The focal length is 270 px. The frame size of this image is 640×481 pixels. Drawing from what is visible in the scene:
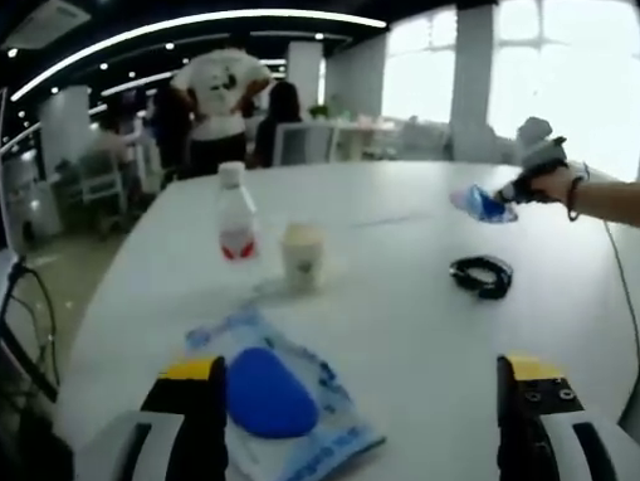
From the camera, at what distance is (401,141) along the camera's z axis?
8.117 feet

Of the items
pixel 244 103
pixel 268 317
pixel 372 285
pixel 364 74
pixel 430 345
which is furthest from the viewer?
pixel 364 74

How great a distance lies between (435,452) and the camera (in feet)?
0.51

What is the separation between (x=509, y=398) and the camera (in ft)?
0.21

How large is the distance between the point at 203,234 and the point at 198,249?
0.06 m

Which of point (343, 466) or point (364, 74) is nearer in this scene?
point (343, 466)

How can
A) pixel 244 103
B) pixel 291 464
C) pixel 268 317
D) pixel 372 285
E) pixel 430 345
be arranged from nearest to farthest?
pixel 291 464 < pixel 430 345 < pixel 268 317 < pixel 372 285 < pixel 244 103

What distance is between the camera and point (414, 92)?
331.4 cm

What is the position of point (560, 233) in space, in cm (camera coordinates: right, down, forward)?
(65.3, -2.4, 51.4)

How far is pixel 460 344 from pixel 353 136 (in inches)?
131.99

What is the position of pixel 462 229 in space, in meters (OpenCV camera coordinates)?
(0.309, -0.025, 0.526)

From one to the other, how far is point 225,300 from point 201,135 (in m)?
1.62

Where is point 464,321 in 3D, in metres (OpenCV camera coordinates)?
(0.180, 0.103, 0.291)

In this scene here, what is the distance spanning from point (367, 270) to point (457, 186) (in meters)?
0.64

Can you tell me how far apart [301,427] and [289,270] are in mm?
203

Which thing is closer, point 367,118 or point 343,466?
point 343,466

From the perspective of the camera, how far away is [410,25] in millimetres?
2956

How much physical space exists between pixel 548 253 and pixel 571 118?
6.878 feet

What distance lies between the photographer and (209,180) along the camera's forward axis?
903 mm

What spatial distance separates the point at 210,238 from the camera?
0.51 metres

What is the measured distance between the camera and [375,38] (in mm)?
3840

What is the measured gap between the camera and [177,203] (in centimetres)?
70.7

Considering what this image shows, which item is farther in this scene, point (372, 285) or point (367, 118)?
point (367, 118)
